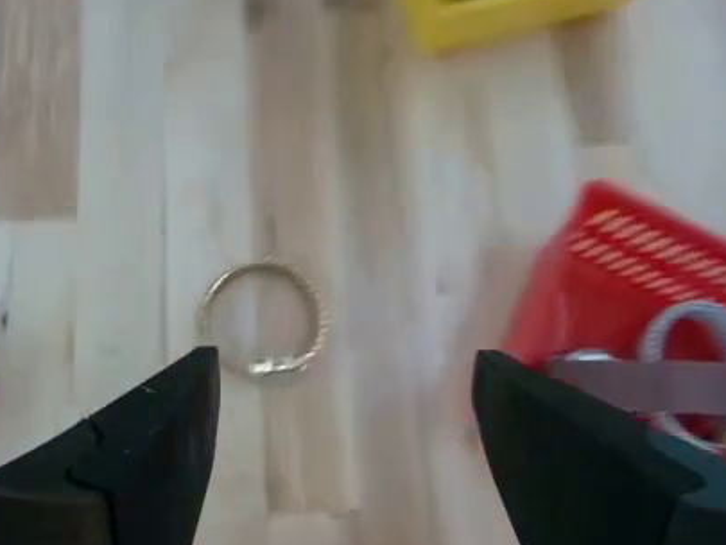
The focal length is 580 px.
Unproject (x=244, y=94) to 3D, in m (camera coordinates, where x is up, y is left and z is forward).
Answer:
(0.095, 0.063, 0.305)

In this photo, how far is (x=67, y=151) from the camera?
281mm

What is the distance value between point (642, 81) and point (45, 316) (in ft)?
1.138

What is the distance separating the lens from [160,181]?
287 millimetres

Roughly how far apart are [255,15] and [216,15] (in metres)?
0.022

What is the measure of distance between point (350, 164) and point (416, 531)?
183 millimetres

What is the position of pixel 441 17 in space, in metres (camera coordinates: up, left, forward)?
(0.120, -0.036, 0.280)

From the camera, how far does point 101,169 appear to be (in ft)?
0.926

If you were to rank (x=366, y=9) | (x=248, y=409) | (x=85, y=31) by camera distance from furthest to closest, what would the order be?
(x=366, y=9)
(x=85, y=31)
(x=248, y=409)

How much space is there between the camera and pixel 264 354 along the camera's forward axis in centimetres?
28.0

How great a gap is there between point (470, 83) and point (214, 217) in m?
0.160

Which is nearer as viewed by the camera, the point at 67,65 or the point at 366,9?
the point at 67,65

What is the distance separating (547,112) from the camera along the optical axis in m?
0.337

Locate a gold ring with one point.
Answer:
(262,321)

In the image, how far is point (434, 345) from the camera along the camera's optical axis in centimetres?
29.7

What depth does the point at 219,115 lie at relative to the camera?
0.300 meters

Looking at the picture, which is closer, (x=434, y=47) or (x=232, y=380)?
(x=232, y=380)

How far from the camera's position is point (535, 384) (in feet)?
0.302
